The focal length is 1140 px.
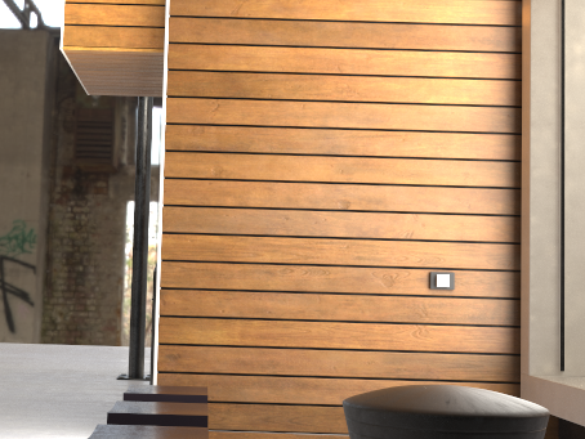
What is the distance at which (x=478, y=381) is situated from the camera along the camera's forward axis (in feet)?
18.4

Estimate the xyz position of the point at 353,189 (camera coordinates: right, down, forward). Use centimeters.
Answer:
(29, -15, 559)

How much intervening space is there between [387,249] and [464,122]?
0.73m

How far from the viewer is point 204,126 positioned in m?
5.55

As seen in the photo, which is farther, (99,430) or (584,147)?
(584,147)

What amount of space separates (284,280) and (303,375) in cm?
46

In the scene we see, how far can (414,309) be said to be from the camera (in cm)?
558

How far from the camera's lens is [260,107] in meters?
5.58

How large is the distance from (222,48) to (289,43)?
13.0 inches

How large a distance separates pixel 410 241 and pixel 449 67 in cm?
88

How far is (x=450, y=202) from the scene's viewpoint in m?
5.62

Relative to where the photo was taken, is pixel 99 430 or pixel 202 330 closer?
pixel 99 430

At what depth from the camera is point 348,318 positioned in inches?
219

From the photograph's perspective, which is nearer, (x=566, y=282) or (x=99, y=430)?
(x=99, y=430)

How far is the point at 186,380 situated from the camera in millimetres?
5473

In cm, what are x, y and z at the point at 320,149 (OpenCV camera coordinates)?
(13, -34, 559)

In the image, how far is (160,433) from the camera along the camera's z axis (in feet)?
11.1

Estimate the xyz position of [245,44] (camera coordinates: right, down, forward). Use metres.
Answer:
(-0.23, -0.87, 5.61)

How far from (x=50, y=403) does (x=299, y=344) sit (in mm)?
2977

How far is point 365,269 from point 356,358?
0.43 metres

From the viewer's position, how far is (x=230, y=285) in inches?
217
